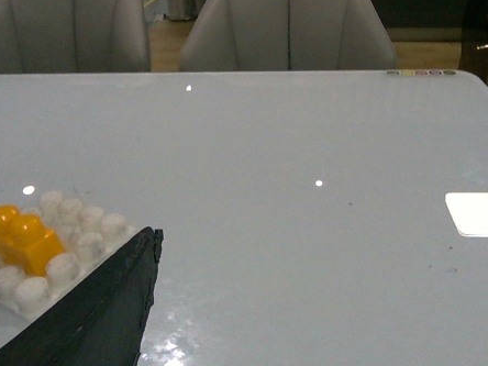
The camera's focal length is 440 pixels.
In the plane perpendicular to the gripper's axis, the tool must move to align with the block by 9.6 inches to the left and 8.1 inches down.
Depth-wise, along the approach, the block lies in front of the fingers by 8.3 inches.
